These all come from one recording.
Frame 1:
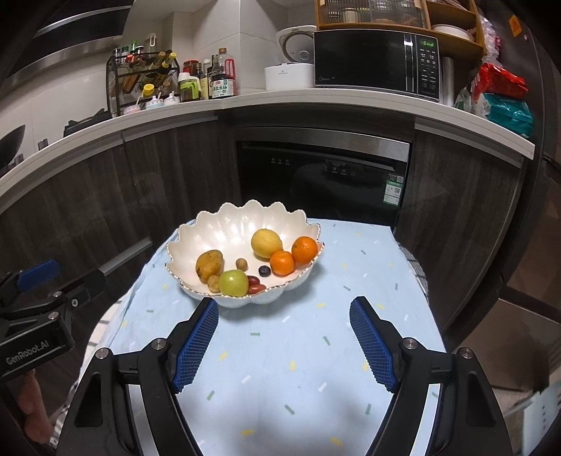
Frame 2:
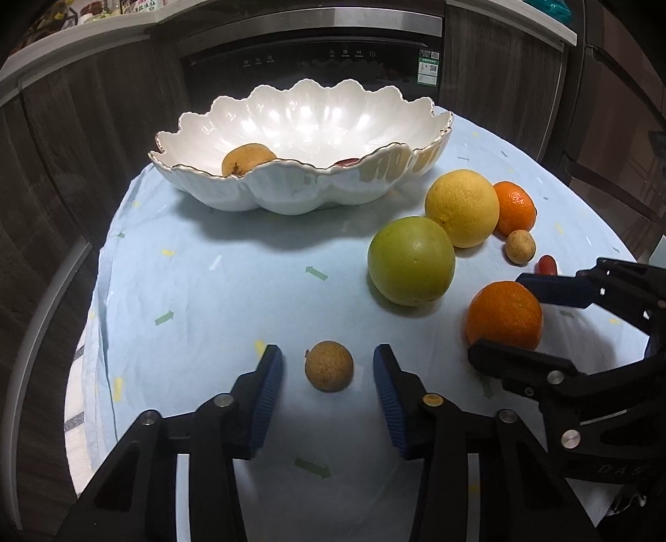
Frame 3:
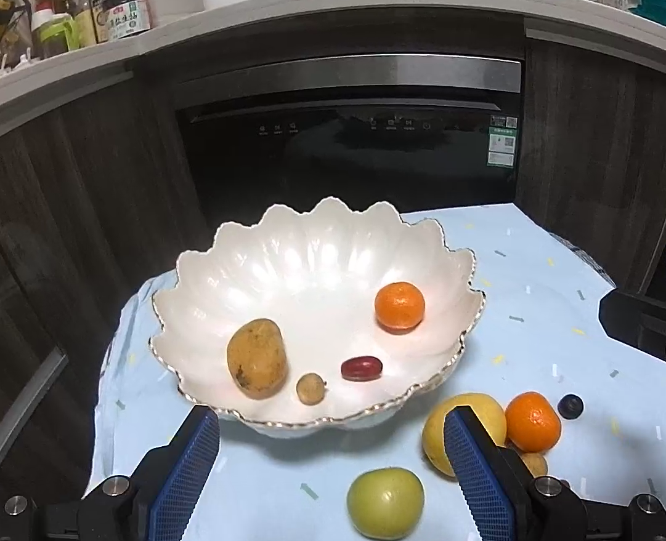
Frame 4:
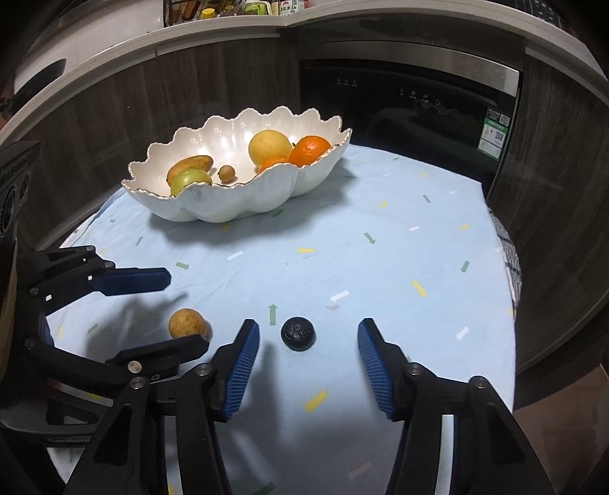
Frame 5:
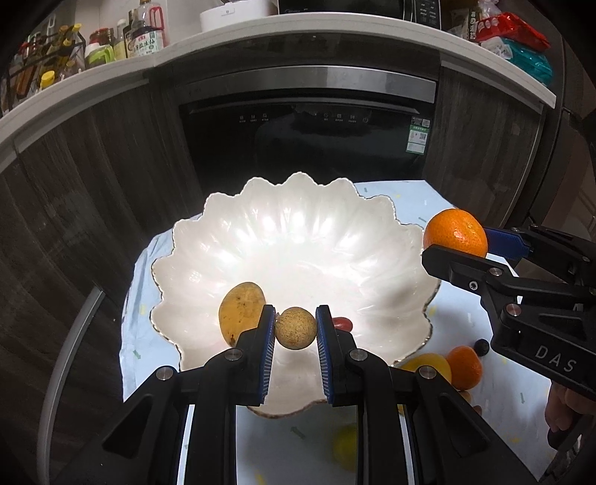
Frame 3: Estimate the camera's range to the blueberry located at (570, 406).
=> 24.0 cm
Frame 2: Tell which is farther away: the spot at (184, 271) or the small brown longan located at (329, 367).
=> The spot at (184, 271)
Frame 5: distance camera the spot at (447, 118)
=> 33.6 cm
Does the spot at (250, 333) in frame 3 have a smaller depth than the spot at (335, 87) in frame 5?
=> Yes
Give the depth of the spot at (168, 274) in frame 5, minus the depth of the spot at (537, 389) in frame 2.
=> 13.7 cm
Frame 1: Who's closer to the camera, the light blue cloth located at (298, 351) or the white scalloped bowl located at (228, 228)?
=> The light blue cloth
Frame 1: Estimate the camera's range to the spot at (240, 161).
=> 75.1 cm
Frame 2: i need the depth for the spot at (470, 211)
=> 14.2 cm
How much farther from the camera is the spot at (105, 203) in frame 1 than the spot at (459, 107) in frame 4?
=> 16.3 cm
